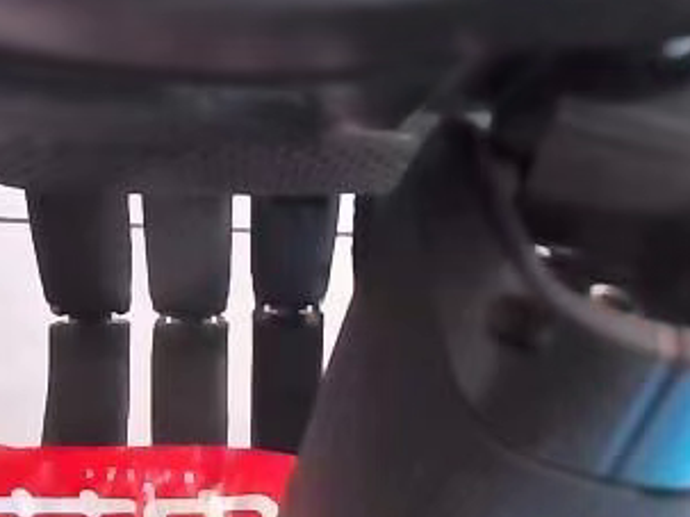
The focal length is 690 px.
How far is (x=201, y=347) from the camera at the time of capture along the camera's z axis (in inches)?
5.47

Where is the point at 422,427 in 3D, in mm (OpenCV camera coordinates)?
(6, 13, 53)

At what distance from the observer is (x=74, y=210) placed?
4.96 inches

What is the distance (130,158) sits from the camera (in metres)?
0.07

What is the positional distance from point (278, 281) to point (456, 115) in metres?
0.08

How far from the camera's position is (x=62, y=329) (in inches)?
5.42

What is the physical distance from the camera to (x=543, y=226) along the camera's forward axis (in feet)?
0.18

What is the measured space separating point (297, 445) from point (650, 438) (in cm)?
8.7

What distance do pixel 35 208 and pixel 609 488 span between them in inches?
4.46

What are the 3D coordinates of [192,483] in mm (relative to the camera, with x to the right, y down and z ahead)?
(-24, 35, 101)

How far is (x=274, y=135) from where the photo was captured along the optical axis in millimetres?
61

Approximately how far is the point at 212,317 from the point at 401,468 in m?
0.10

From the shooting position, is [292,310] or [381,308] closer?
[381,308]

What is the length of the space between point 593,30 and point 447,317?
21mm

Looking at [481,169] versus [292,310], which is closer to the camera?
[481,169]

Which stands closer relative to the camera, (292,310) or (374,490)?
(374,490)

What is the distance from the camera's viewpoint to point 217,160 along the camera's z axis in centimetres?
6.7

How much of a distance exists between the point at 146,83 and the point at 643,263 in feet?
0.14

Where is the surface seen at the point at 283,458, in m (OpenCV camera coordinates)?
(-0.010, 0.033, 0.109)

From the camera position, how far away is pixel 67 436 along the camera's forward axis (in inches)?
4.83

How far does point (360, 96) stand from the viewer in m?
0.05
